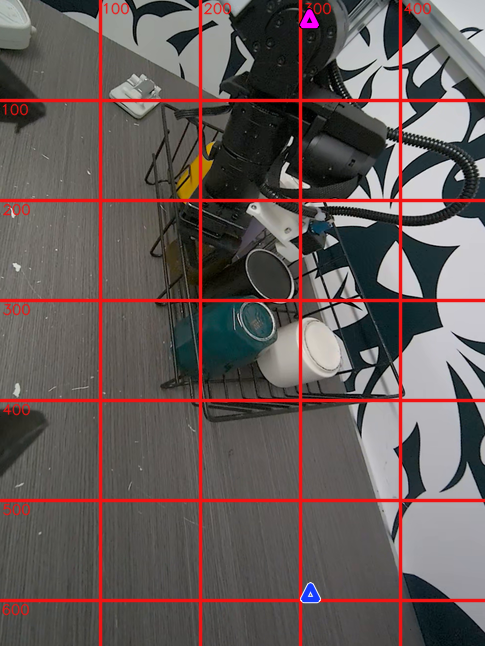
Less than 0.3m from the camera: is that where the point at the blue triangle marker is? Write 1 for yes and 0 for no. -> 0
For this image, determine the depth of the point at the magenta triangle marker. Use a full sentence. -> In camera coordinates, the point at the magenta triangle marker has a depth of 0.204m.
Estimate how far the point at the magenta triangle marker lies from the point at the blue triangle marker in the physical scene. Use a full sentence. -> The actual distance between the point at the blue triangle marker and the point at the magenta triangle marker is close to 0.590m.
